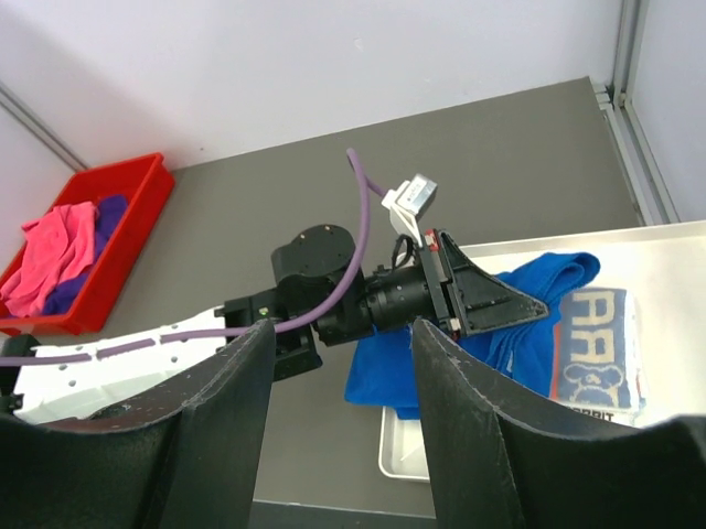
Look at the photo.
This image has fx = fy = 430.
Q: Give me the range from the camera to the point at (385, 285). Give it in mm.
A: about 386 mm
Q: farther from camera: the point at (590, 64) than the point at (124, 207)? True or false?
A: false
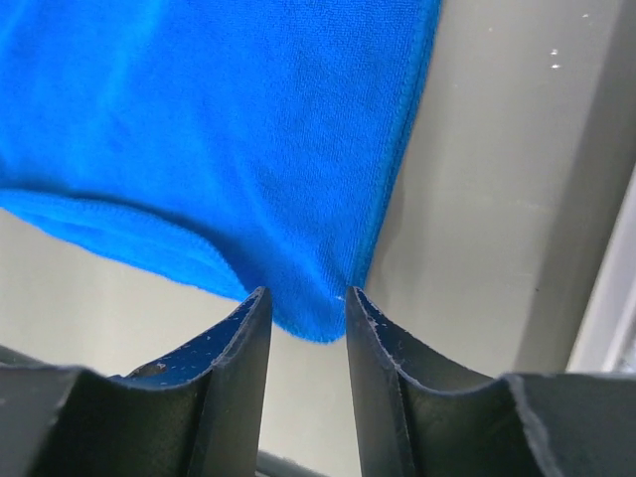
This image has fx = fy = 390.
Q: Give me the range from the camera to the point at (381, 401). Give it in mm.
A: about 71 mm
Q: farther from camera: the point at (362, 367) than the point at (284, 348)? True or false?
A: false
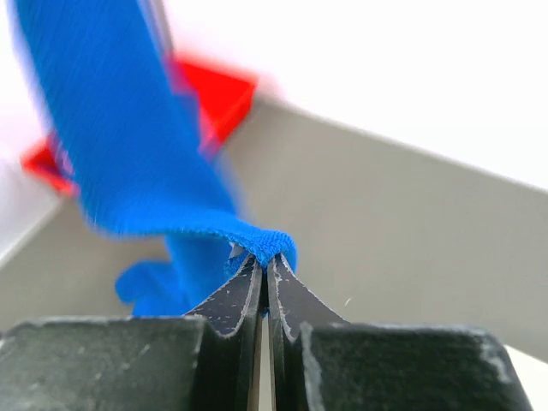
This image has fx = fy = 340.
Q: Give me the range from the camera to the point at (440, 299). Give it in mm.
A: about 566 mm
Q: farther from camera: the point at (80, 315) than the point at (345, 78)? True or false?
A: false
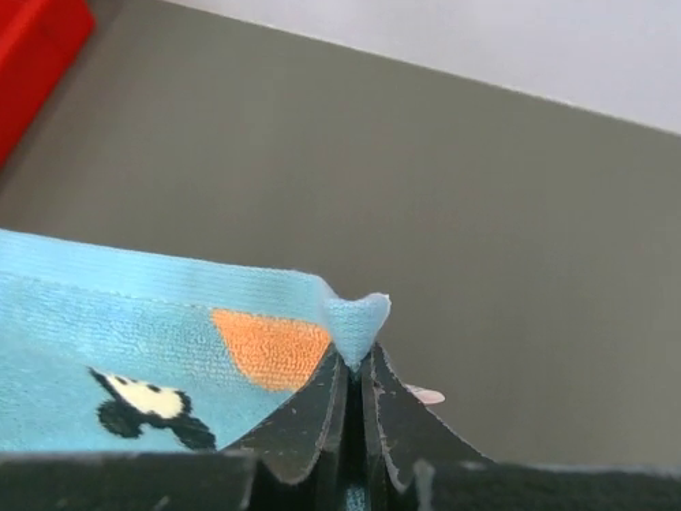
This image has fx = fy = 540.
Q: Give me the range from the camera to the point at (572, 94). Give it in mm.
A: about 481 mm
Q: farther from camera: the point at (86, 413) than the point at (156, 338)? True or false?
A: true
